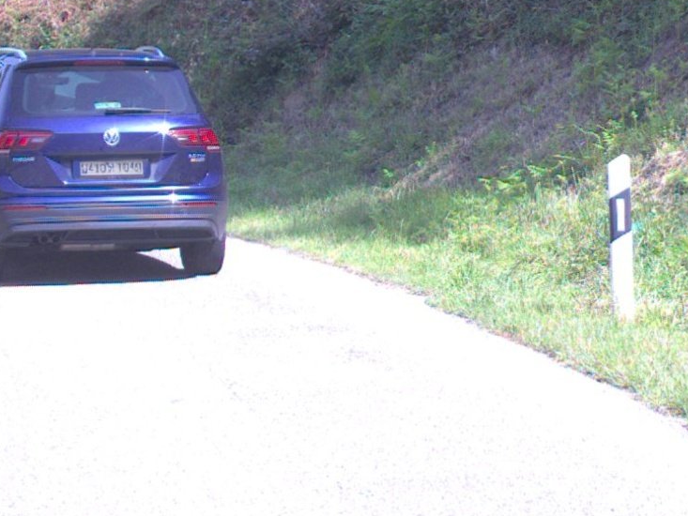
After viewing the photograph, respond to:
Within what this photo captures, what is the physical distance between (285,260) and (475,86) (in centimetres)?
678

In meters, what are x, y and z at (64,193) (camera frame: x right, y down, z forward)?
(-1.87, -0.43, 21.64)

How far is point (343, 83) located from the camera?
35621 mm

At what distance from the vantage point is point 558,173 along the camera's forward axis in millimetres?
26050

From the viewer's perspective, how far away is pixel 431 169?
2959 centimetres

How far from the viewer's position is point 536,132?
2792cm

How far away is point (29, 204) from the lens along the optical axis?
2179 cm

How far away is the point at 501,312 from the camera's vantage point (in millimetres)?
19232

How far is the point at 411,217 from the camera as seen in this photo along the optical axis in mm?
27290

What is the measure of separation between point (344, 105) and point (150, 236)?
1330 centimetres

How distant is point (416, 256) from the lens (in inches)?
911

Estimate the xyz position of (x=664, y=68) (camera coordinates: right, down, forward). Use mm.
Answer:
(2627, -1548, 26281)

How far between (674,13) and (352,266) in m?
5.43

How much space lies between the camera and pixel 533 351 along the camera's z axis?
17.3 metres

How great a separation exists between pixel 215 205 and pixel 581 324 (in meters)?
4.48

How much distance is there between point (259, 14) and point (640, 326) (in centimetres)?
2323

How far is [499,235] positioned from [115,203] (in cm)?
380

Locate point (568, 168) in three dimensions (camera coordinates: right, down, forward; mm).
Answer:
(1801, -712, 25767)
